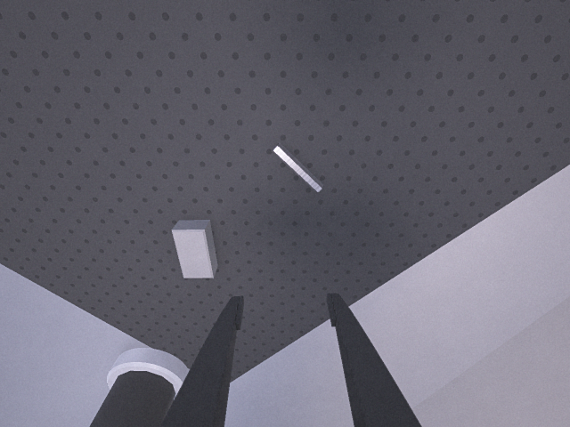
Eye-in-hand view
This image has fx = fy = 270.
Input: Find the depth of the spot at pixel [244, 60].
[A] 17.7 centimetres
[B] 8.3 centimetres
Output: A
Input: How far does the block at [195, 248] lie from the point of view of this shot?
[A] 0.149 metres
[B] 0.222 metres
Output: B
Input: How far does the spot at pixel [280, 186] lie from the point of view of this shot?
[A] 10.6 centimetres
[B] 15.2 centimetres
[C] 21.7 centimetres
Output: C
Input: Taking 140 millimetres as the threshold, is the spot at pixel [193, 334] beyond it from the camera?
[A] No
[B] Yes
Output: B
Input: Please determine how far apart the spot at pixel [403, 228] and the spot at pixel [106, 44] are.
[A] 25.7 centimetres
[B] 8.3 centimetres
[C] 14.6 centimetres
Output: A
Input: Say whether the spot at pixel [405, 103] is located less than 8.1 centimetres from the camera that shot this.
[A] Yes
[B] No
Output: B
